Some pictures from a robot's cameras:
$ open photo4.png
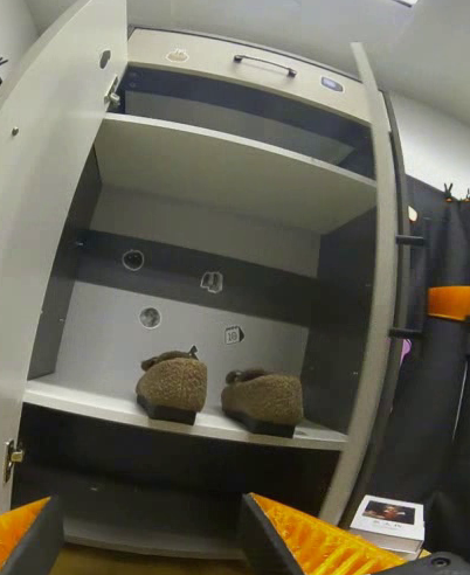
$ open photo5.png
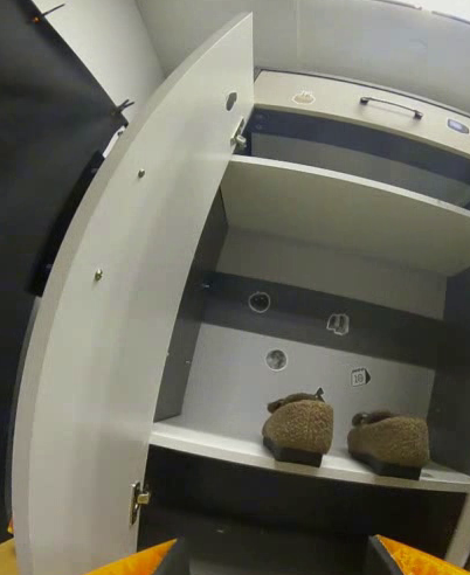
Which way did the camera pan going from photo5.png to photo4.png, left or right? right
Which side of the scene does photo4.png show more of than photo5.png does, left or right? right
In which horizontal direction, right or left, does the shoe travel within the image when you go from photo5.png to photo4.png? left
